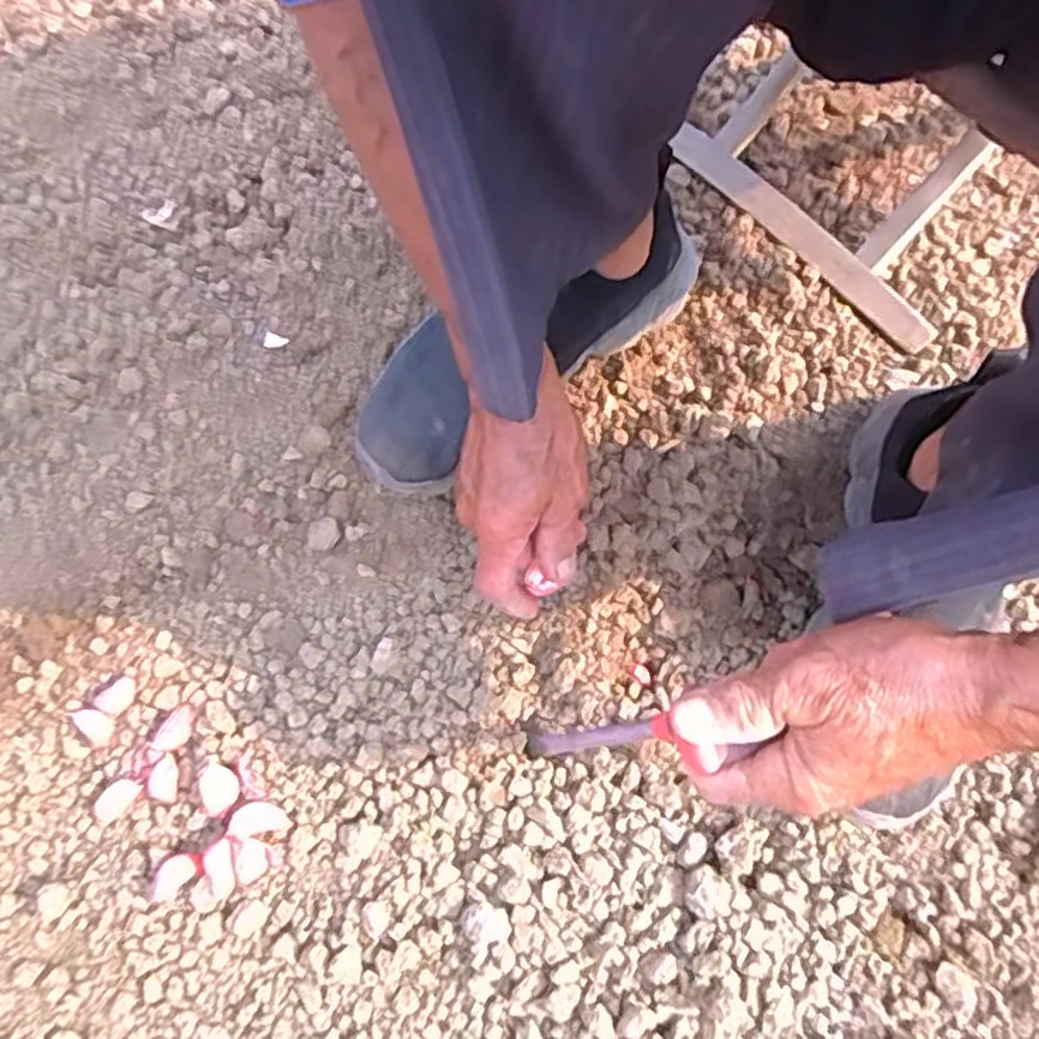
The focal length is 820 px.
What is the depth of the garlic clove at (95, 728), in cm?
50.6
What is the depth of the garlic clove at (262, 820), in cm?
48.7
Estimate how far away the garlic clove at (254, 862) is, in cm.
48.3
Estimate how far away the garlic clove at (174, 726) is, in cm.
50.9
